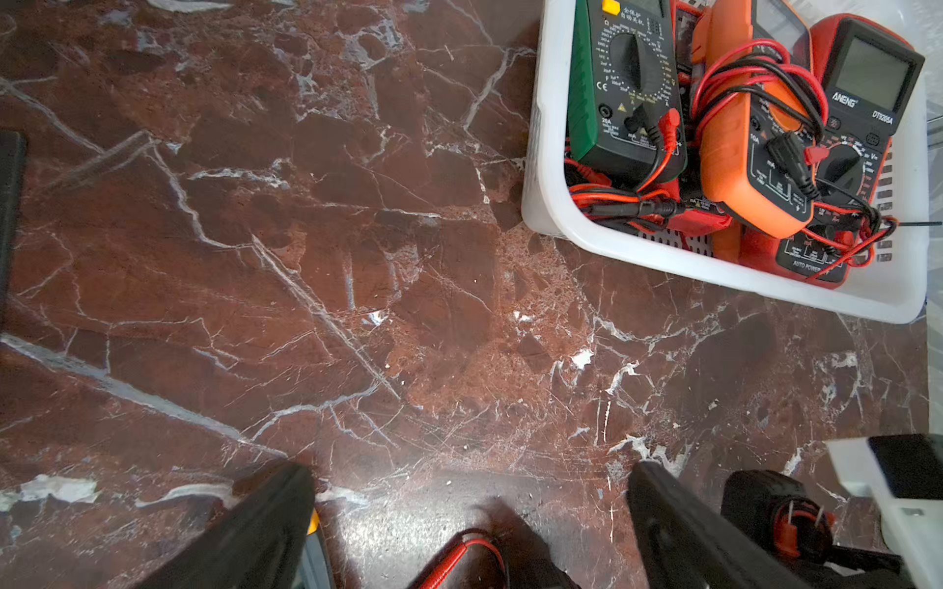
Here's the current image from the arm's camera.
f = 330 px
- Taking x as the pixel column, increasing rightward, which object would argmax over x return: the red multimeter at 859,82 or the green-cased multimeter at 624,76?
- the red multimeter
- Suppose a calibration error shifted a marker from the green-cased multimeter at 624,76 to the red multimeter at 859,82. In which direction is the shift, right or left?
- right
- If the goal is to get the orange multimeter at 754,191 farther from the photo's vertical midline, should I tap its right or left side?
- left
